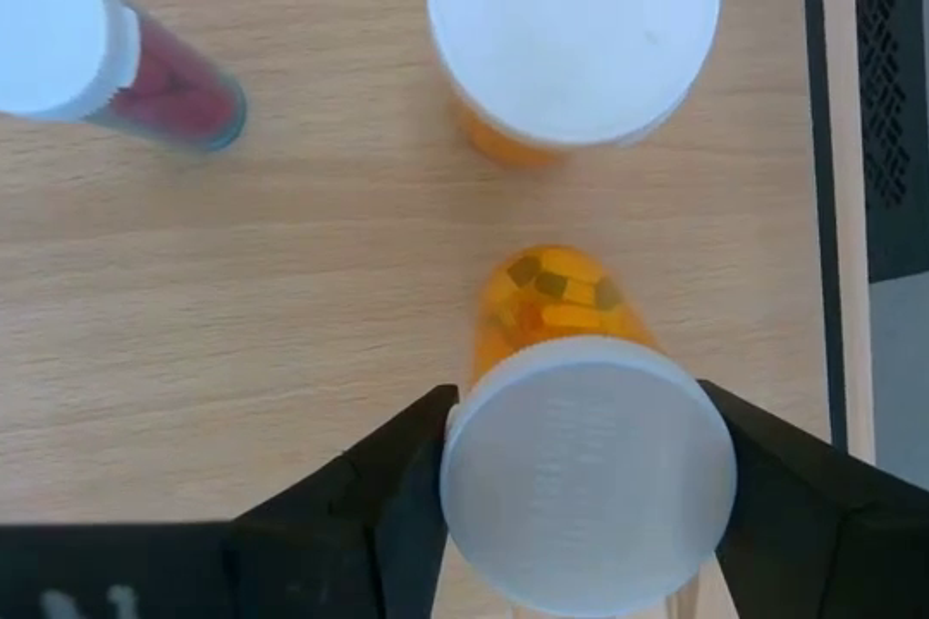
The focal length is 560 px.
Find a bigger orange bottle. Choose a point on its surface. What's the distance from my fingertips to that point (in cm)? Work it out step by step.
Where the fingertips would meet: pixel (566, 406), depth ≈ 10.9 cm
Bigger orange bottle: pixel (568, 78), depth ≈ 8.3 cm
Forward = object depth - fingertip depth = 8.3 - 10.9 = -2.6 cm
Right of the fingertips ≈ -0.2 cm
Down from the fingertips ≈ -5.4 cm
Total distance = sqrt(forward^2 + right^2 + down^2) = sqrt((-2.6)^2 + (-0.2)^2 + (-5.4)^2) = 6.0 cm
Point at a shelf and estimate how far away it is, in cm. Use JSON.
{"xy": [265, 310], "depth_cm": 14.6}
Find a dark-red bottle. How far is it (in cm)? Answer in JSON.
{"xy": [102, 73], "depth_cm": 8.3}
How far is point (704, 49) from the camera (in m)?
0.08
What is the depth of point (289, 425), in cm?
15.1
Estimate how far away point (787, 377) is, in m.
0.17
